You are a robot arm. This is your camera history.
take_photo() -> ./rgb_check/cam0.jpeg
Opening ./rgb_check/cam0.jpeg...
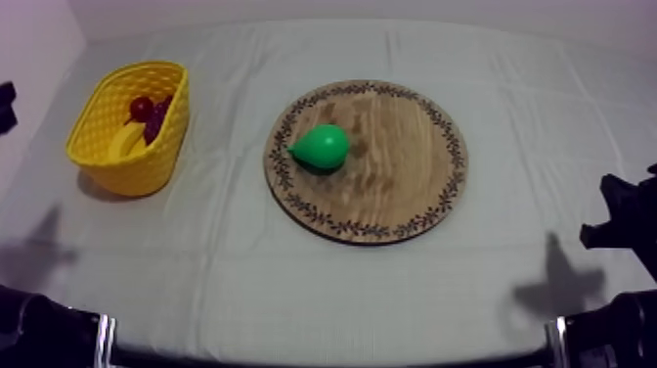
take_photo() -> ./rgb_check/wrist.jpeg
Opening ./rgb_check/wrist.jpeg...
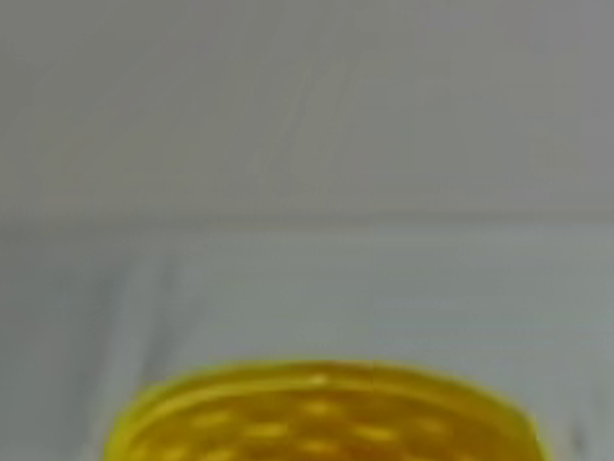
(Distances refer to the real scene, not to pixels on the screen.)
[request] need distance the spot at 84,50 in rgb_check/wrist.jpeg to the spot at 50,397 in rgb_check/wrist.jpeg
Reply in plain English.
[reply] A straight line from the spot at 84,50 in rgb_check/wrist.jpeg to the spot at 50,397 in rgb_check/wrist.jpeg would be 0.232m long.
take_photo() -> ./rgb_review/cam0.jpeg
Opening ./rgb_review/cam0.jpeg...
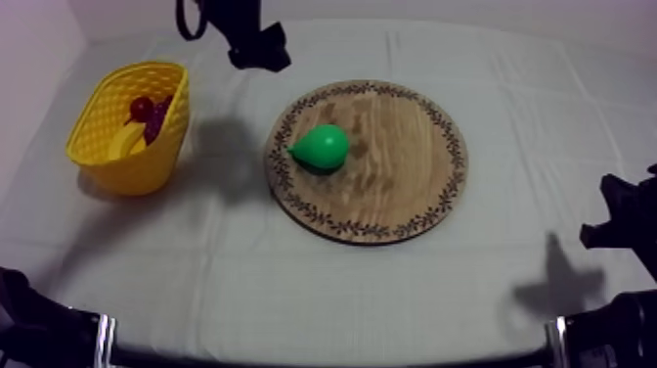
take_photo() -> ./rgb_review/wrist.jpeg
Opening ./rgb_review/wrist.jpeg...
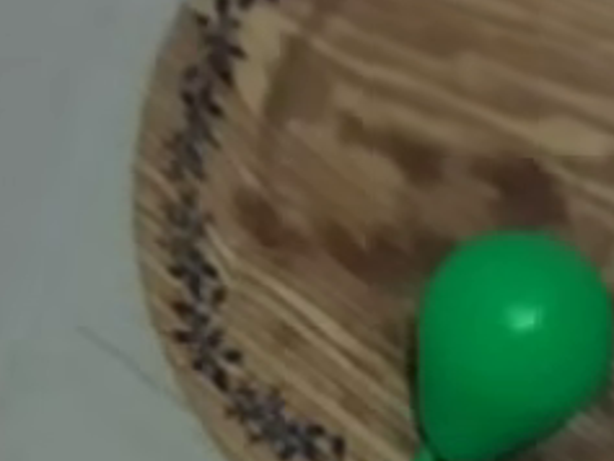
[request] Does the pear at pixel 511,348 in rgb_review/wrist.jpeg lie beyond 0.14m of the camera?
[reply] yes
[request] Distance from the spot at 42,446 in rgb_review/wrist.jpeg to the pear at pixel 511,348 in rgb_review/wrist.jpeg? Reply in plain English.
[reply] A string stretched from the pear at pixel 511,348 in rgb_review/wrist.jpeg to the spot at 42,446 in rgb_review/wrist.jpeg would measure 0.214m.
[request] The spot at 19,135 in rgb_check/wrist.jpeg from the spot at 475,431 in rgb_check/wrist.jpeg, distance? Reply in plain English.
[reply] Taking depth into account, the spot at 19,135 in rgb_check/wrist.jpeg and the spot at 475,431 in rgb_check/wrist.jpeg are 0.403m apart.
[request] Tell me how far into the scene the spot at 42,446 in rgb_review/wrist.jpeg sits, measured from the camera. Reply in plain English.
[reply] The distance between the camera and the spot at 42,446 in rgb_review/wrist.jpeg comes out to 0.425m.
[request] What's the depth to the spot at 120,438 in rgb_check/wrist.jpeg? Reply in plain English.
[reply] The depth of the spot at 120,438 in rgb_check/wrist.jpeg is 0.421m.
